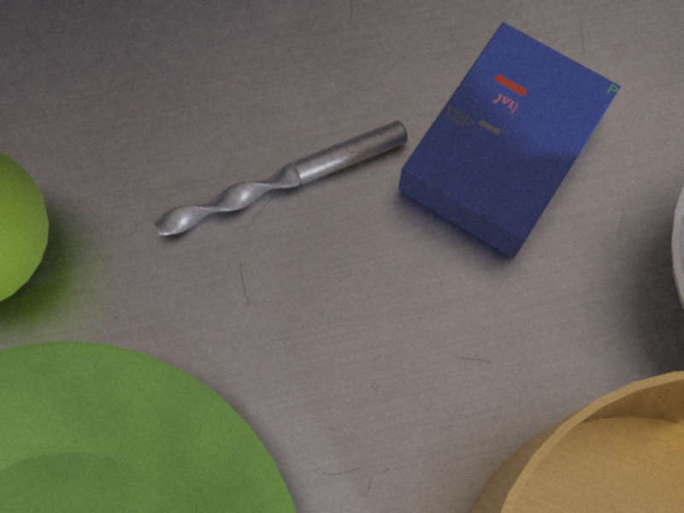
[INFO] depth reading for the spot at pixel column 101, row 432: 37 cm.
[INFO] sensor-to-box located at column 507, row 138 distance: 39 cm.
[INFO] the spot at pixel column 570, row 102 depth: 39 cm.
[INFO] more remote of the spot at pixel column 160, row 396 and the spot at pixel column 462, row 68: The spot at pixel column 462, row 68.
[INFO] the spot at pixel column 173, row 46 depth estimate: 43 cm.
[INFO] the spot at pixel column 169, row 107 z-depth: 42 cm.
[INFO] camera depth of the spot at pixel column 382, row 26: 44 cm.
